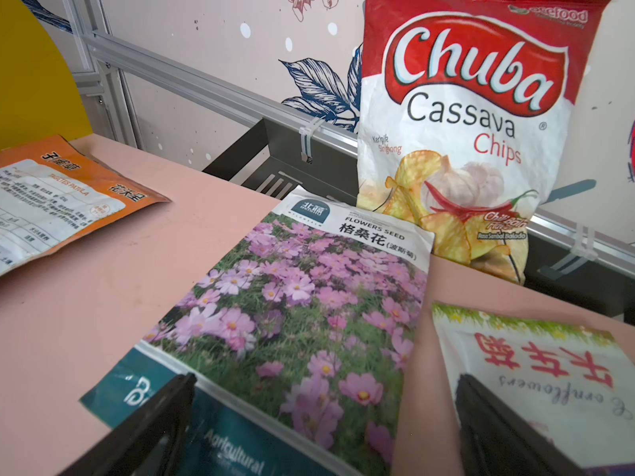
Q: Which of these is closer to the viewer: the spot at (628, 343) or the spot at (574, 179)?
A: the spot at (628, 343)
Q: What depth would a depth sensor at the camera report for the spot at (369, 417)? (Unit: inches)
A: about 4 inches
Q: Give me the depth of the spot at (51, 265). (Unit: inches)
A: about 6 inches
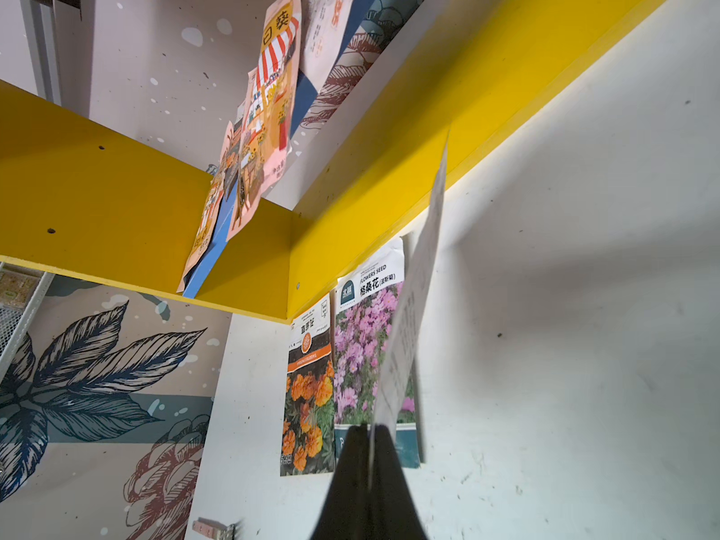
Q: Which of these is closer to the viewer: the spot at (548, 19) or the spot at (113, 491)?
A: the spot at (548, 19)
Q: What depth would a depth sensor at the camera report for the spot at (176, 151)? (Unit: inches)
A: about 28 inches
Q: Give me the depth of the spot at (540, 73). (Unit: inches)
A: about 8 inches
